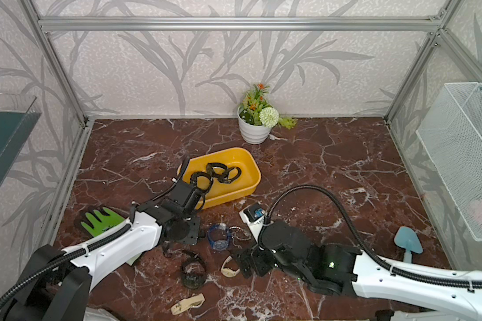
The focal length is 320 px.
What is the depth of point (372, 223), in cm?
95.8
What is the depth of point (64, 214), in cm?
98.4
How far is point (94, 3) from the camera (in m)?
0.935
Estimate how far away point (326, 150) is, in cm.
113.8
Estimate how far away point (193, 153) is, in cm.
113.5
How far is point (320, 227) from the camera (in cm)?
95.3
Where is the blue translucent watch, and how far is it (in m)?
(220, 237), 0.937 m
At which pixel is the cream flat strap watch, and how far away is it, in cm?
(194, 301), 80.7 cm
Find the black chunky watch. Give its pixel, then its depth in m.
(194, 276), 0.809 m
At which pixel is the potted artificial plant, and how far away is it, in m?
(256, 117), 1.040 m
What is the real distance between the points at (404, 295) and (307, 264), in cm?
15.0
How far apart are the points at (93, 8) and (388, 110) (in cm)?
109.1
